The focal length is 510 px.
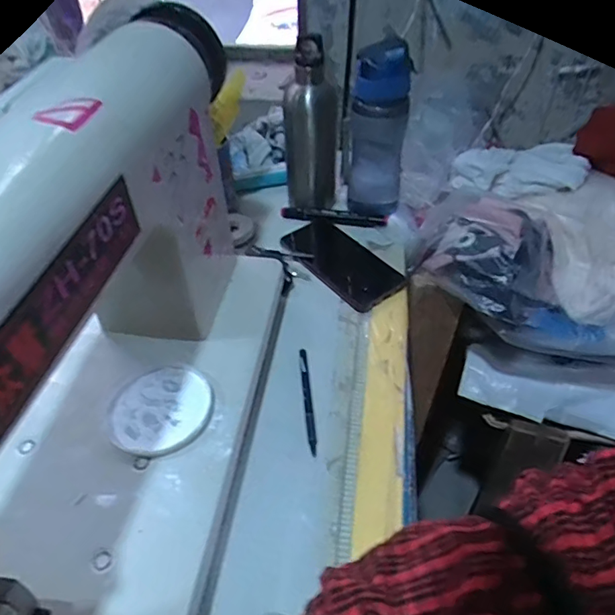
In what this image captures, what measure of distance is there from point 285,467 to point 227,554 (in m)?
0.089

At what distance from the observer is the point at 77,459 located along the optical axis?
0.415 m

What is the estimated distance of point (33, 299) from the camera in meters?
0.250

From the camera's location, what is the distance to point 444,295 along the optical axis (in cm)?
65.9

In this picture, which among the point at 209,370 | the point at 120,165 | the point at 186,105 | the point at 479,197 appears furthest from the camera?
the point at 479,197

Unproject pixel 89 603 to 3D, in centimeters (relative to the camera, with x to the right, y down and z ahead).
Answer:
(-14.5, 19.6, 34.0)

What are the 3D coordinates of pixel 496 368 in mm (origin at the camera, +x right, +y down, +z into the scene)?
(273, 88, 741)

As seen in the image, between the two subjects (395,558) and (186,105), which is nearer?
(395,558)

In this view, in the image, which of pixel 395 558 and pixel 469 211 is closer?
pixel 395 558

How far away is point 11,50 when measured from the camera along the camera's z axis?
34.26 inches

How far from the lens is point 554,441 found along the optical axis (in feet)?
2.320

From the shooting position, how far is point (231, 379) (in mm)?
467

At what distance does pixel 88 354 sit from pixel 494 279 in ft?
1.521

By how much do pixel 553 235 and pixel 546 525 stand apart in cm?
48.6

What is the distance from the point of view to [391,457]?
0.464m

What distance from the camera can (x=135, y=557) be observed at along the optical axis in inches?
14.19

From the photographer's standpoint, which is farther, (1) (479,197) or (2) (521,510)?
(1) (479,197)

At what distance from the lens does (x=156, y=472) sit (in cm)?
40.5

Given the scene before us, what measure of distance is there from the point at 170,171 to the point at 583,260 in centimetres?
54.7

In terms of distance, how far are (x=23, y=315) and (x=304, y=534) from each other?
291 millimetres

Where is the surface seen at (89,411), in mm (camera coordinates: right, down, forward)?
(-190, 90, 446)

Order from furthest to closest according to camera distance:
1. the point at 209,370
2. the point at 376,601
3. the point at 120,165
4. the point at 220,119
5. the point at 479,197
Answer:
1. the point at 479,197
2. the point at 220,119
3. the point at 209,370
4. the point at 120,165
5. the point at 376,601

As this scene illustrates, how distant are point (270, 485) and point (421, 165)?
19.14 inches
